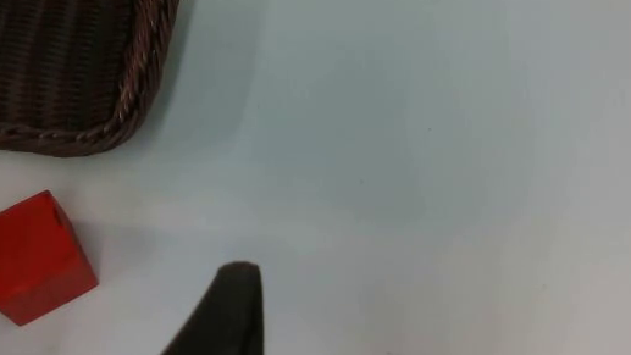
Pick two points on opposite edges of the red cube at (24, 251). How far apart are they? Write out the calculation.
True span ~ 6.4 cm
Endpoints: (4, 210), (53, 309)
Apparent span = sqrt((53 - 4)**2 + (309 - 210)**2) = 110 px
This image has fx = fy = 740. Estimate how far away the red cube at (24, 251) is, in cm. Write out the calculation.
Depth = focal length * true span / apparent span = 740 * 6.4 / 110 = 43.1 cm
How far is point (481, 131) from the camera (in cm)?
49.9
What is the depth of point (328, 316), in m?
0.436
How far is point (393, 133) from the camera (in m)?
0.498
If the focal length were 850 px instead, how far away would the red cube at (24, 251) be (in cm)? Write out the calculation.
Depth = focal length * true span / apparent span = 850 * 6.4 / 110 = 49.5 cm
